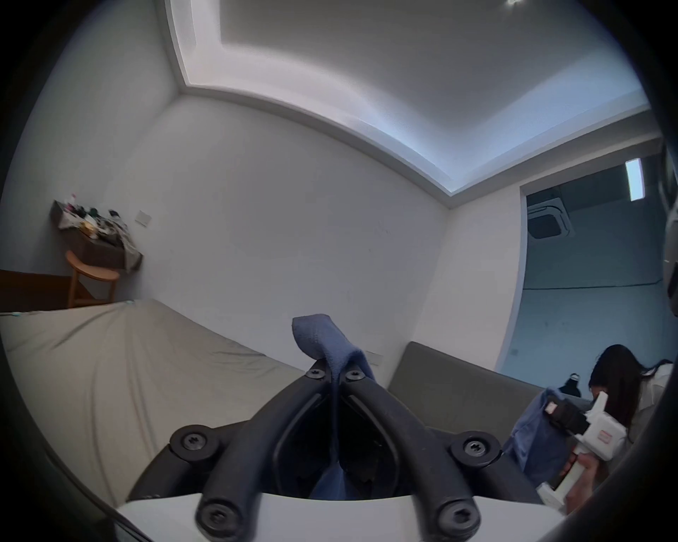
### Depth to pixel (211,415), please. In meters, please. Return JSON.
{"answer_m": 0.491}

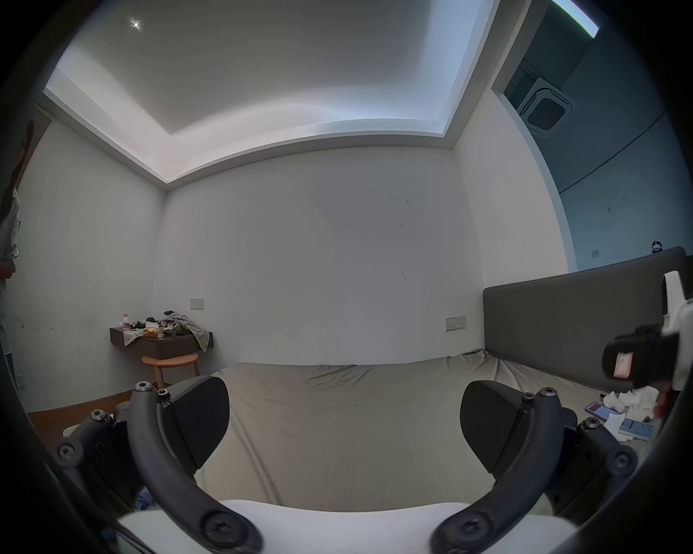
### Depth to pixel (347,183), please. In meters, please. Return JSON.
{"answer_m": 1.609}

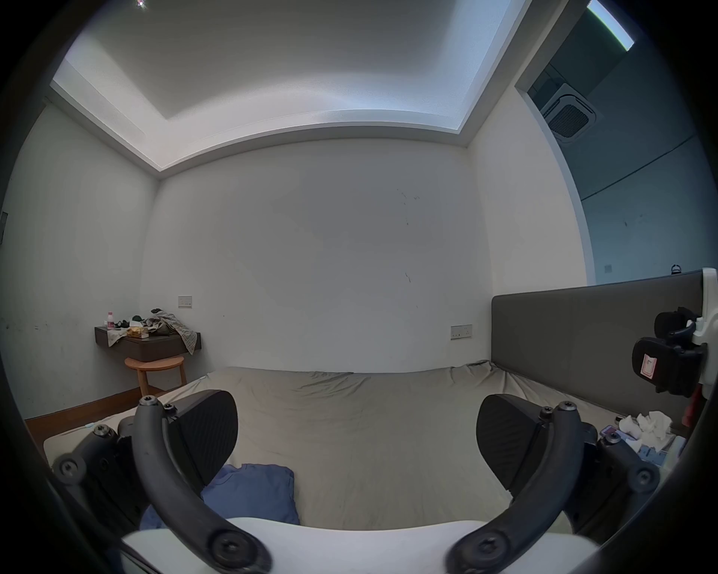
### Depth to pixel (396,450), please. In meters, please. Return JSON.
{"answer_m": 0.545}

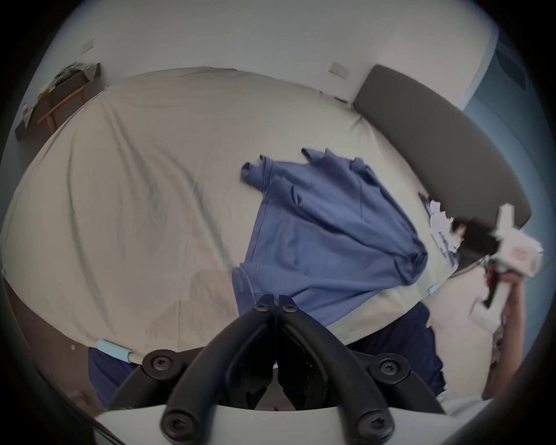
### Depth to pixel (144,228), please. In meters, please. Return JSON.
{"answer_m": 0.192}

